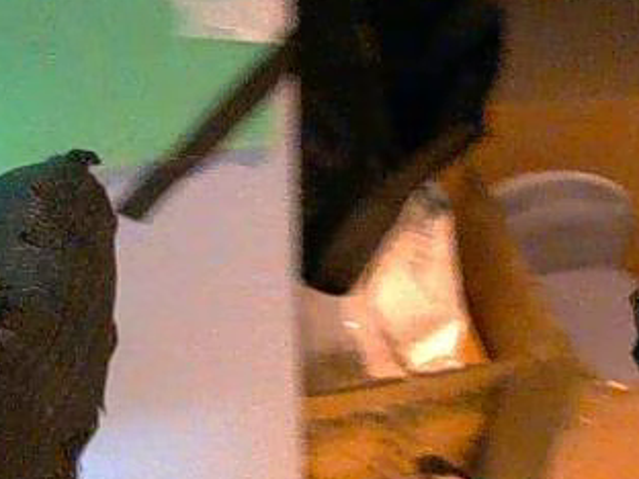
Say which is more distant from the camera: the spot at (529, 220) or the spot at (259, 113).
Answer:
spot at (529, 220)
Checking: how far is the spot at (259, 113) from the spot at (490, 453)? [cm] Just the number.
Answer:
55.2
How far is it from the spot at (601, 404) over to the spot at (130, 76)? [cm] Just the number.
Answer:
47.8
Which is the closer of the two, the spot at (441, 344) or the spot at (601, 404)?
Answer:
spot at (601, 404)
